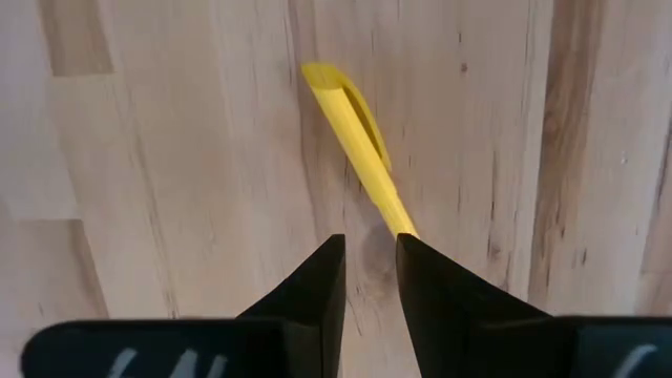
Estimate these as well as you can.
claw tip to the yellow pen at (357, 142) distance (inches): 1.7
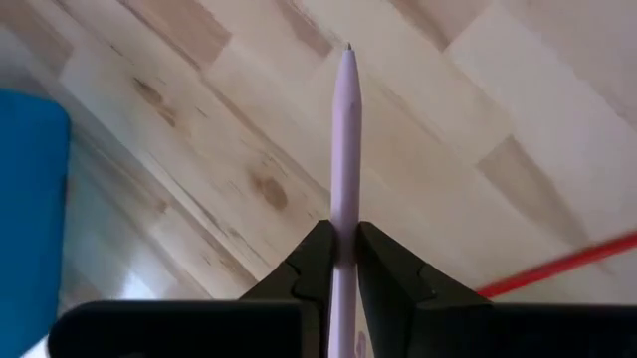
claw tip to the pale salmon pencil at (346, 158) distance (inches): 1.1
